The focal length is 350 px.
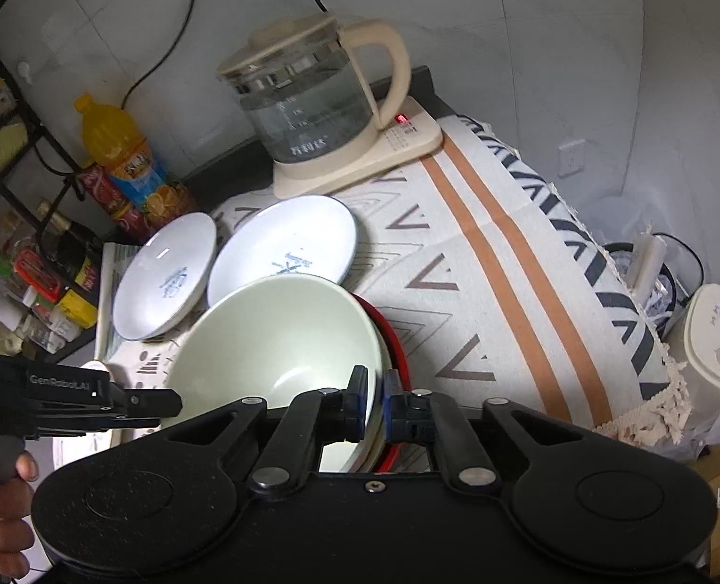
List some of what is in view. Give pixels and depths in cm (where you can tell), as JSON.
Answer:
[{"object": "red-rimmed bowl", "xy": [397, 343]}, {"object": "patterned tablecloth", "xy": [484, 282], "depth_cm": 27.4}, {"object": "pale green bowl", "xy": [276, 338], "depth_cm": 21.4}]

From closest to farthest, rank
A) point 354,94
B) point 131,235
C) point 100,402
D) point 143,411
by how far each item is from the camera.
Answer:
1. point 100,402
2. point 143,411
3. point 354,94
4. point 131,235

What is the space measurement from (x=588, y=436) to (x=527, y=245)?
0.24 metres

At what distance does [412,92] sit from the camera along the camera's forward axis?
47.3 centimetres

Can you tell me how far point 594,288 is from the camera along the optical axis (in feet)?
0.77

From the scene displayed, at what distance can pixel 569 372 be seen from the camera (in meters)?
0.21

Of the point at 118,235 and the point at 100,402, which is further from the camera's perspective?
the point at 118,235

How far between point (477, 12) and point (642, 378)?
541mm

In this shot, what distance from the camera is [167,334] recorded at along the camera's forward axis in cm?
37.9

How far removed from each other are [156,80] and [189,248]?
0.26 meters

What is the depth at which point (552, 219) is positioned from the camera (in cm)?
27.6

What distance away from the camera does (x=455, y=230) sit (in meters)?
0.31

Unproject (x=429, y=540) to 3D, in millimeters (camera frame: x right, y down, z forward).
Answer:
(10, 37, 41)

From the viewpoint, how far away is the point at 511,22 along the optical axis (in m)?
0.41

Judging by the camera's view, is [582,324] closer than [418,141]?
Yes

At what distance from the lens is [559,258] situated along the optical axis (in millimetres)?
258

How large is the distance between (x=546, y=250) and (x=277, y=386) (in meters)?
0.24

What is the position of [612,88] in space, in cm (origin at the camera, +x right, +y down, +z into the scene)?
(54.6, -44.8, 51.5)
